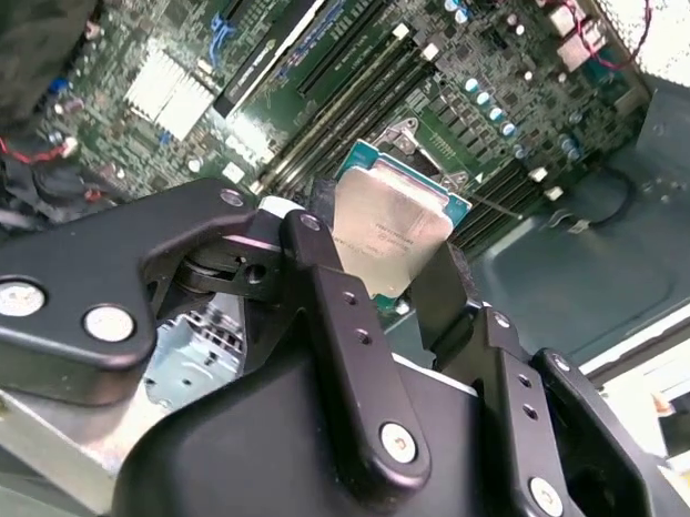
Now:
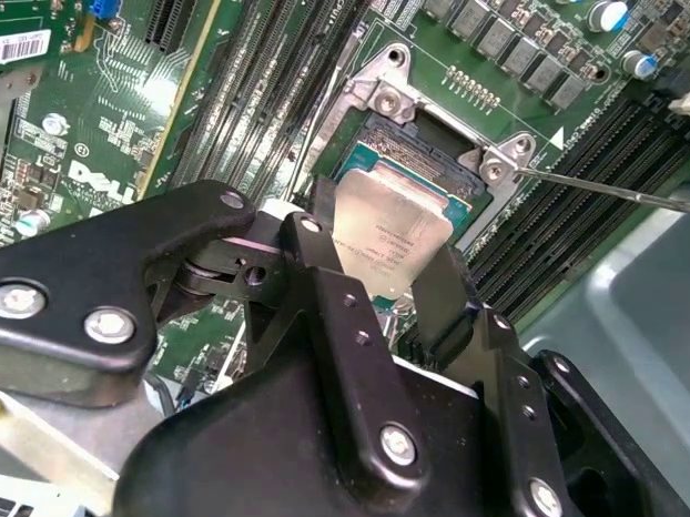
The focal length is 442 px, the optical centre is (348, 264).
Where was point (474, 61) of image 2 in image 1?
[446, 133]
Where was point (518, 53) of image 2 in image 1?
[466, 135]
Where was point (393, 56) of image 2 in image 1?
[410, 122]
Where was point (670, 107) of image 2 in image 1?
[528, 174]
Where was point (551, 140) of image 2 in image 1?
[476, 177]
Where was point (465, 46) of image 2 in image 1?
[443, 126]
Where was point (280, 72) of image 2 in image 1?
[355, 118]
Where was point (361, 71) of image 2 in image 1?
[393, 126]
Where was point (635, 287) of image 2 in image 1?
[504, 260]
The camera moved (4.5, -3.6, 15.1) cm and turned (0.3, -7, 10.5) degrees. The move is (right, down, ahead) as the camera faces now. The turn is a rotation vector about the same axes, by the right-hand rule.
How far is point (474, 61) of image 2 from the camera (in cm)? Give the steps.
Same point in image 1: (446, 133)
Lens distortion: small
Without the rotation = (446, 133) rotated by (-0.3, 7, -10.5) degrees = (477, 110)
Shift in y = 110 - 61 = 49 px
Pixels from centre = 110 - 264 = -154 px
Depth = (focal length * move down - pixels from centre * move ahead) / shift = (442 * (-3.6) - (-154) * 15.1) / 49 = (-1591.2 - (-2325.4)) / 49 = 734.2 / 49 = 15.0 cm
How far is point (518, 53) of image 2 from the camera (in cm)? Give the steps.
Same point in image 1: (466, 135)
Lens distortion: small
Without the rotation = (466, 135) rotated by (-0.3, 7, -10.5) degrees = (499, 108)
Shift in y = 108 - 53 = 55 px
Pixels from centre = 108 - 264 = -156 px
Depth = (focal length * move down - pixels from centre * move ahead) / shift = (442 * (-3.6) - (-156) * 15.1) / 55 = (-1591.2 - (-2355.6)) / 55 = 764.4 / 55 = 13.9 cm
